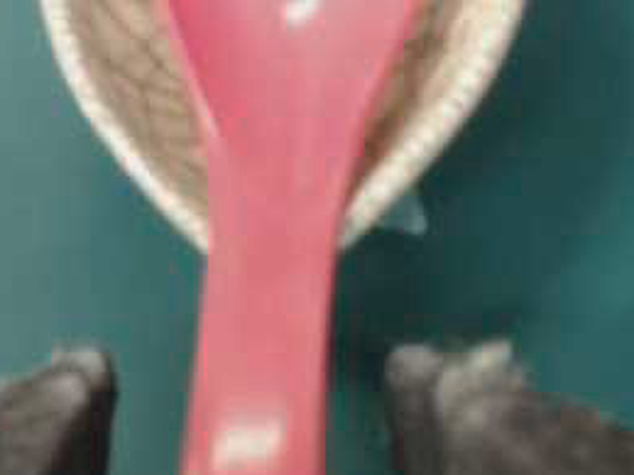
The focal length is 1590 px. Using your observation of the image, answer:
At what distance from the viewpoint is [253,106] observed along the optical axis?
0.617 ft

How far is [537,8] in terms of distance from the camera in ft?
0.739

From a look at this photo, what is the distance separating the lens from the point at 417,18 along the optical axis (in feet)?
0.680

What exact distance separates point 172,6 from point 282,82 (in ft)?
0.057

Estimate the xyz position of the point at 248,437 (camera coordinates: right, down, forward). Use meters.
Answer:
(-0.007, 0.021, 0.166)

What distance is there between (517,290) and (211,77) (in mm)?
46

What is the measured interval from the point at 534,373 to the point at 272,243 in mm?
38

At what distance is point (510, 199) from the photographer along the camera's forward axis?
207 mm

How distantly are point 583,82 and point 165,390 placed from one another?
7.2 cm

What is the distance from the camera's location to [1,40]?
21.8cm

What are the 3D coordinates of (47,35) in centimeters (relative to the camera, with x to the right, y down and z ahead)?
(-3.7, -2.8, 21.9)

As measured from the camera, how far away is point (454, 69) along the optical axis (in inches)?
7.55

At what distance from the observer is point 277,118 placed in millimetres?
187

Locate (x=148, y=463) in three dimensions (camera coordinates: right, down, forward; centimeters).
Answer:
(-2.0, 2.6, 18.4)

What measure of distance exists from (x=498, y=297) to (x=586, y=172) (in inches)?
0.90

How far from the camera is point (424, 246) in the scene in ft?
0.666

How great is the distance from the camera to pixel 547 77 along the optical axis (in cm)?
21.9
